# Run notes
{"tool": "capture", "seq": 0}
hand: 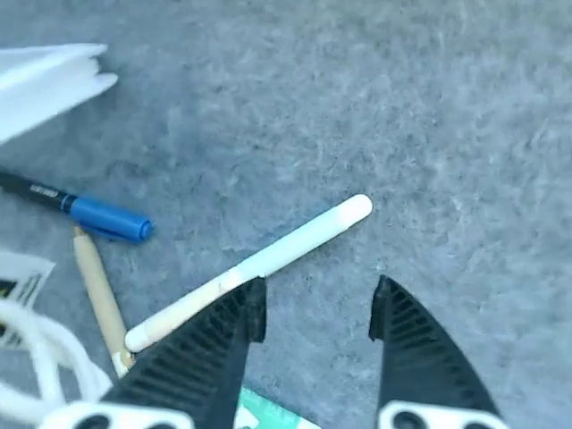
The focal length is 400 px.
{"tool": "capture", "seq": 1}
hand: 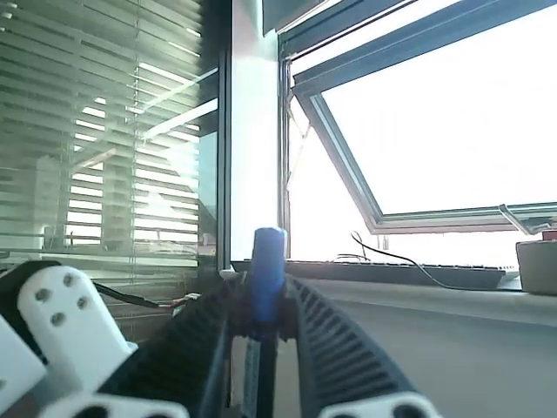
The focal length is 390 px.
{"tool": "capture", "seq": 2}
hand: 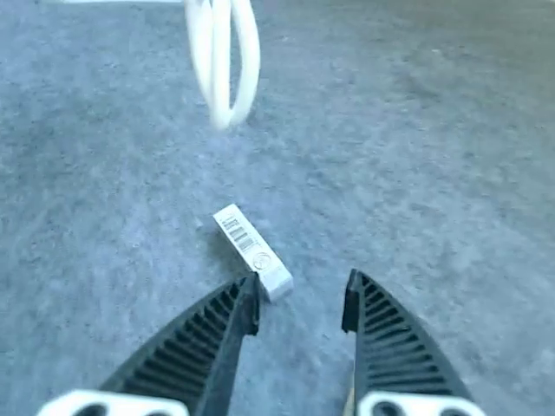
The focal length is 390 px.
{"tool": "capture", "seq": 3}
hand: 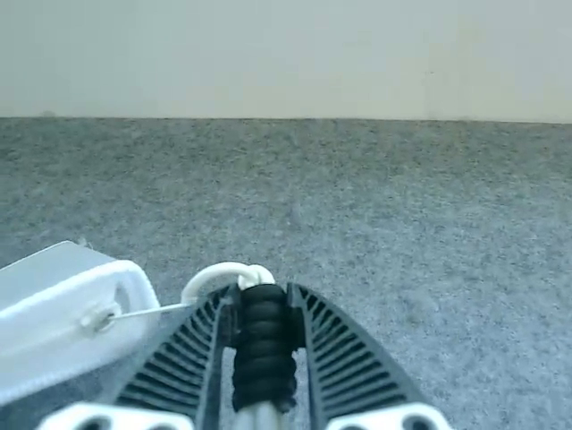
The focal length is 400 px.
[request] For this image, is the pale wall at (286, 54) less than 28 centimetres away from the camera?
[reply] Nope.
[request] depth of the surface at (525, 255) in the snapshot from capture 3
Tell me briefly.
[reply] The surface at (525, 255) in the snapshot from capture 3 sits about 33.8 centimetres away.
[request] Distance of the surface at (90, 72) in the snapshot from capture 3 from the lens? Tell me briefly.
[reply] Roughly 40.7 centimetres.
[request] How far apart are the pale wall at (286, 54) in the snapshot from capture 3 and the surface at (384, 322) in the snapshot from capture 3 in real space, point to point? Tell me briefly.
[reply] Close to 30.4 centimetres.
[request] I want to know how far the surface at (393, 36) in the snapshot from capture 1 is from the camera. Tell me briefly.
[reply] Approximately 72.7 centimetres.
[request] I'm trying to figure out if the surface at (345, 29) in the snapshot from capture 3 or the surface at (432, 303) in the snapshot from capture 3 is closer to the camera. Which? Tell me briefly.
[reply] The surface at (432, 303) in the snapshot from capture 3 is closer.
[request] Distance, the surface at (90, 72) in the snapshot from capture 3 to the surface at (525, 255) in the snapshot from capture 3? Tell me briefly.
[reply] Just about 44.1 centimetres.
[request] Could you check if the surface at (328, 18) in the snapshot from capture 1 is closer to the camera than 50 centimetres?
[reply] Nope.
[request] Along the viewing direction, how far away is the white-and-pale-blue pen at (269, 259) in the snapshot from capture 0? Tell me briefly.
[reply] It's about 19.7 centimetres away.
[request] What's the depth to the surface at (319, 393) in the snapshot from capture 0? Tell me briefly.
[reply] The camera is 20.3 centimetres from the surface at (319, 393) in the snapshot from capture 0.
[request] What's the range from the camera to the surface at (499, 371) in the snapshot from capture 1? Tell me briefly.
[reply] It's roughly 45.7 centimetres from the lens.
